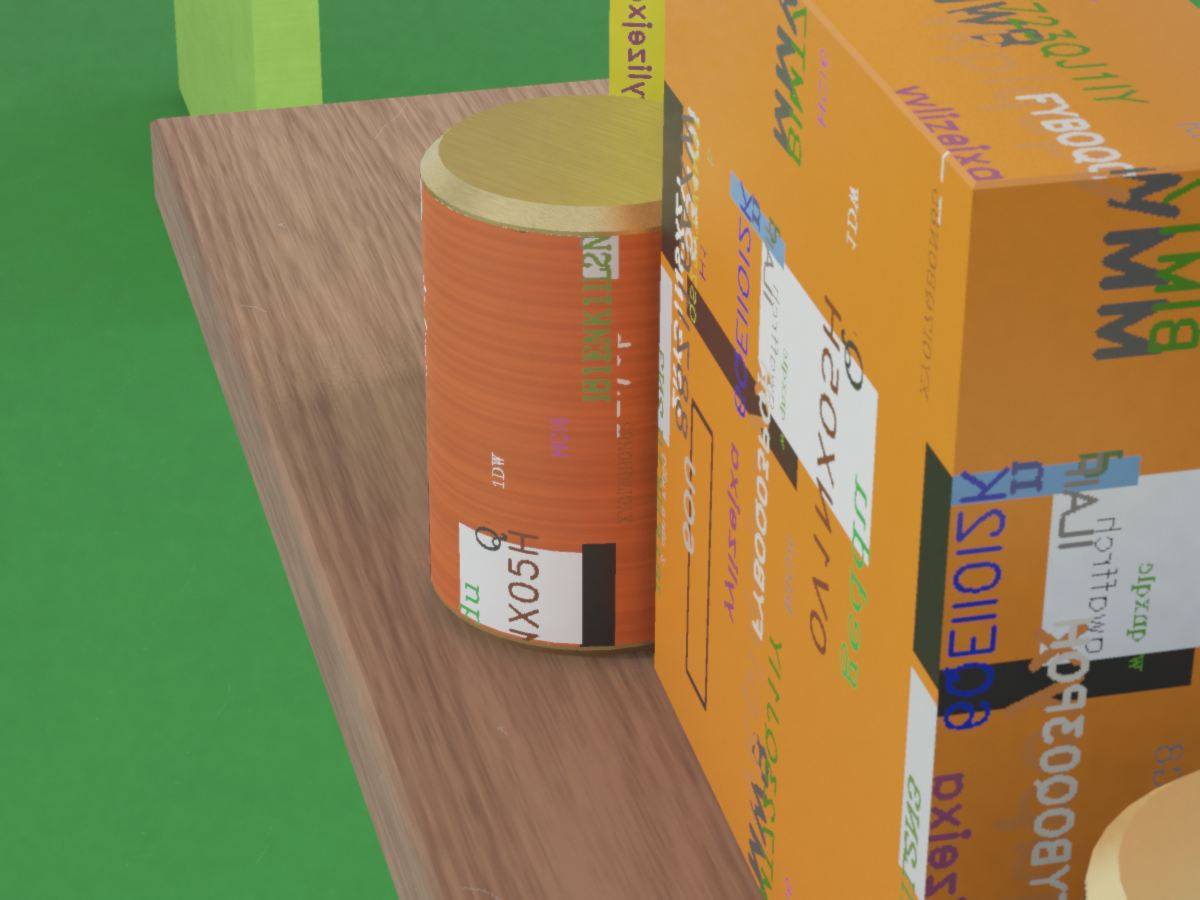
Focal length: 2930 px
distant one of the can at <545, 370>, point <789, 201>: The can at <545, 370>.
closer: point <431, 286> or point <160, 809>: Point <431, 286>.
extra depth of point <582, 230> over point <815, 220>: 4 inches.
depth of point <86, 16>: 135 inches.
